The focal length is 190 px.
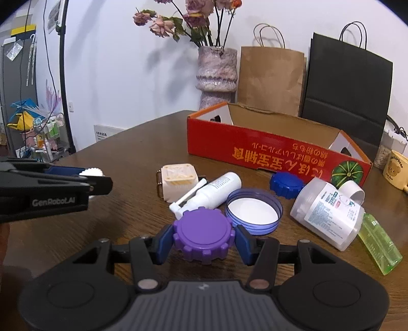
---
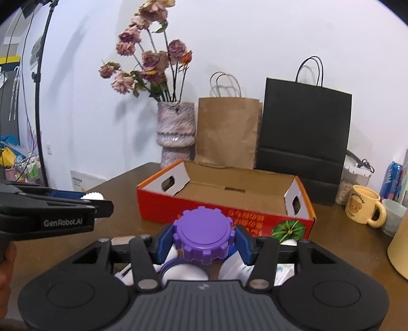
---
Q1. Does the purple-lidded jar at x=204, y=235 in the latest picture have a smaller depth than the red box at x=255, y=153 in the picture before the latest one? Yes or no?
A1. Yes

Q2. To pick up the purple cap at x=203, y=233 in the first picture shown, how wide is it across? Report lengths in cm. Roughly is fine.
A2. 5

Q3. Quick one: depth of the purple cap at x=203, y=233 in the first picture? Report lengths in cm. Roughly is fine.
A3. 14

